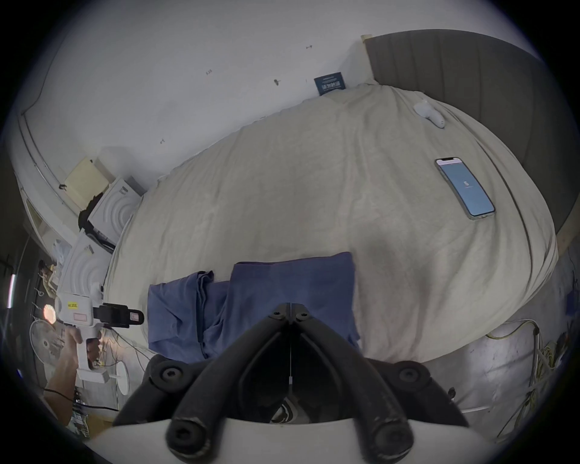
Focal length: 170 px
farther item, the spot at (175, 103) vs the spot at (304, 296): spot at (175, 103)
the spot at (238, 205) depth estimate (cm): 38.6
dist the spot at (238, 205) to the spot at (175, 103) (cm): 112.7
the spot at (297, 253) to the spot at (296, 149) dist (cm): 31.2
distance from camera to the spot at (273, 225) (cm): 30.9
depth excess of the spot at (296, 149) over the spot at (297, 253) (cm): 17.4
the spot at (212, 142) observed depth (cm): 106.3
